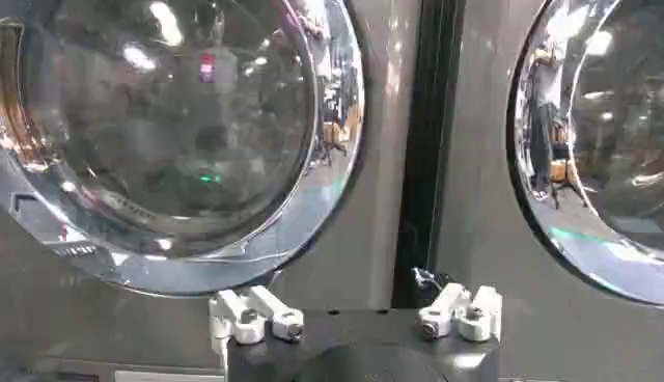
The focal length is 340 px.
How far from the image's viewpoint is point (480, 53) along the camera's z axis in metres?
0.464

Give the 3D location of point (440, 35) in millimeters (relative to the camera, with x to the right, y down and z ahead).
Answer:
(143, -216, 455)

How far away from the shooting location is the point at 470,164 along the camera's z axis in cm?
49.0

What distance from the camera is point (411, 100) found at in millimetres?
486

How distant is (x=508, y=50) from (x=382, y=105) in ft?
0.616

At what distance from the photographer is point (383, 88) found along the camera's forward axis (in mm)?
479

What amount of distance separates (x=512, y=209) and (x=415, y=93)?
8.71 inches

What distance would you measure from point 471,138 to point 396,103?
0.118m

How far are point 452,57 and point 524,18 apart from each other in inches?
4.34

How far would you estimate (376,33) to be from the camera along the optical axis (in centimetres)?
46.5

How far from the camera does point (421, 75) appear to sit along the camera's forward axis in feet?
1.550

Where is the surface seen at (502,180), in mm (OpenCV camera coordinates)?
(247, -23, 493)

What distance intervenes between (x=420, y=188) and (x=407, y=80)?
0.516 feet

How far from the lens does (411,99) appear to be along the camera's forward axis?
486mm

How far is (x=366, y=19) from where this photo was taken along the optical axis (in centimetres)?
46.1

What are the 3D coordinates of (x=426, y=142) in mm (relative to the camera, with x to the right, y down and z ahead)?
(135, -78, 496)

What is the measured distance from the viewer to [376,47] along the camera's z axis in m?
0.468
